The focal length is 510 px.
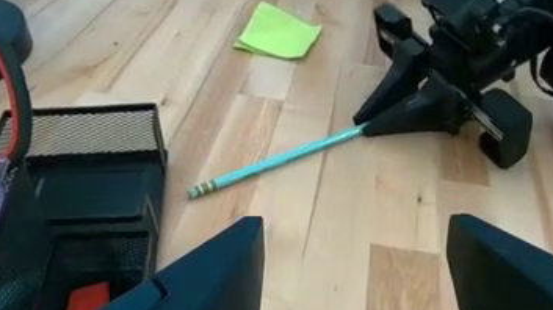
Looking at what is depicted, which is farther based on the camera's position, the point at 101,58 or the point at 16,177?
the point at 101,58

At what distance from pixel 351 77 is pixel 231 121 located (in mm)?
135

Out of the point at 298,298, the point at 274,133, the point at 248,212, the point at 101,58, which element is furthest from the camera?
the point at 101,58

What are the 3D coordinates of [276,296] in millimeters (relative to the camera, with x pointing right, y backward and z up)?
(1, -313, -87)

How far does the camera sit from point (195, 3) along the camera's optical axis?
599 millimetres

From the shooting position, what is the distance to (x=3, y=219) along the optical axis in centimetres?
23.4

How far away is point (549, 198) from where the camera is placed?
0.381 m

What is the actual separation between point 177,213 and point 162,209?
0.012 metres

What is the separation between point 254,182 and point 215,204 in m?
0.036

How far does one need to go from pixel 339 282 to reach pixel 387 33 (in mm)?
248

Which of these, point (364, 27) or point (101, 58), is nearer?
point (101, 58)

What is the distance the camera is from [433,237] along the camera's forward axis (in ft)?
1.146

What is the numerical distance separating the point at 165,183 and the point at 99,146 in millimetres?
55

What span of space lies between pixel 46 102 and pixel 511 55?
1.300 feet

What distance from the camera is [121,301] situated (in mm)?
71

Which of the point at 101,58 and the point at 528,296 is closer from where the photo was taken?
the point at 528,296

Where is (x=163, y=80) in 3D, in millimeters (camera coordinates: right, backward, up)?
(-104, -480, 69)

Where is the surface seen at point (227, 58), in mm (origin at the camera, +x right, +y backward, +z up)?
(-48, -512, 96)

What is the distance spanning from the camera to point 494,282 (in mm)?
82

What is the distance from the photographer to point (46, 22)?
553mm

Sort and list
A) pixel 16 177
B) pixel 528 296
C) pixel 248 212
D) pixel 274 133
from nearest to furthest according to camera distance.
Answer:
pixel 528 296
pixel 16 177
pixel 248 212
pixel 274 133

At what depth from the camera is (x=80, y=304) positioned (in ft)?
0.941

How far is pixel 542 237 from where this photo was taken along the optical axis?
13.84 inches
